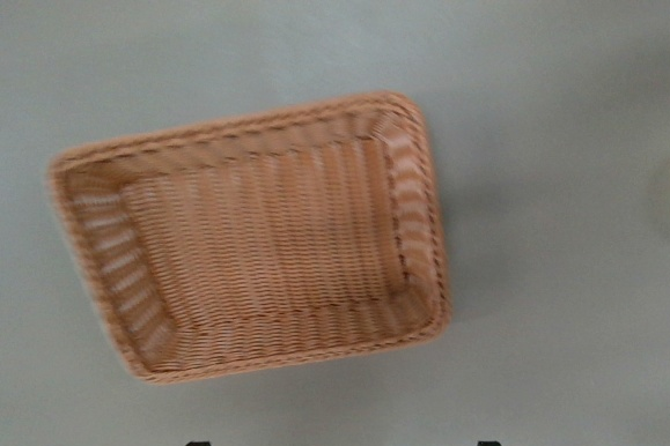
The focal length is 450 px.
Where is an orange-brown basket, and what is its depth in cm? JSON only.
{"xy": [269, 239], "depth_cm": 47.5}
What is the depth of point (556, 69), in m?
0.426
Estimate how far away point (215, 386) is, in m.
0.538
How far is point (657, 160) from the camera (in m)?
0.458
